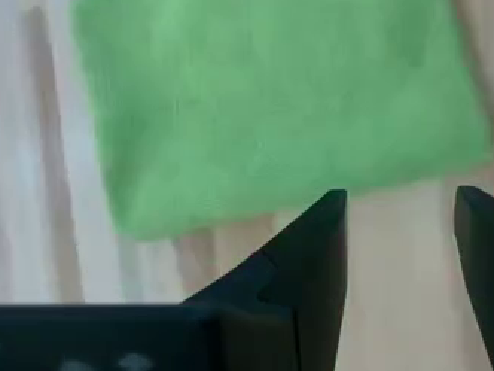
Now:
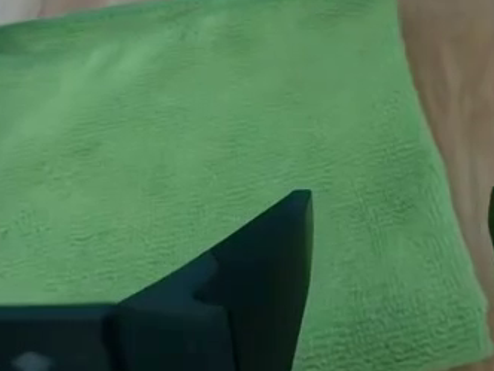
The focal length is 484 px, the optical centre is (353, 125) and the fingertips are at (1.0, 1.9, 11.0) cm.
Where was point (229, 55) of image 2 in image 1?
out of view
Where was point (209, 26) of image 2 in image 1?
out of view
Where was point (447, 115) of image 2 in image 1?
out of view
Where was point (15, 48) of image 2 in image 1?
out of view
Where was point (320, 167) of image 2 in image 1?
[352, 25]
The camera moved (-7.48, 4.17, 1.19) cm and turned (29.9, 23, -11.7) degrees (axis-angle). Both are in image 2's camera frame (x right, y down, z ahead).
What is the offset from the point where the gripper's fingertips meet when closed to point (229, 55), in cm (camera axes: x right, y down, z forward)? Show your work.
Same point in image 1: out of view, so can't triangulate
Depth ≈ 21.0 cm
Right of the camera = (x - centre x) × depth / focal length = (229 - 353) × 21.0 / 484 = -5.4 cm
Down from the camera = (y - centre y) × depth / focal length = (55 - 125) × 21.0 / 484 = -3.0 cm
Offset = (right, down, depth) - fingertips = (-5.4, -3.0, 21.0) - (1.0, 1.9, 11.0) = (-6.4, -4.9, 10.0) cm
Between the fingers? no
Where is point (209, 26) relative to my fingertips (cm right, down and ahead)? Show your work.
Same point in image 1: out of view, so can't triangulate
Depth ≈ 21.8 cm
Right of the camera = (x - centre x) × depth / focal length = (209 - 353) × 21.8 / 484 = -6.5 cm
Down from the camera = (y - centre y) × depth / focal length = (26 - 125) × 21.8 / 484 = -4.5 cm
Offset = (right, down, depth) - fingertips = (-6.5, -4.5, 21.8) - (1.0, 1.9, 11.0) = (-7.5, -6.4, 10.8) cm
Between the fingers? no
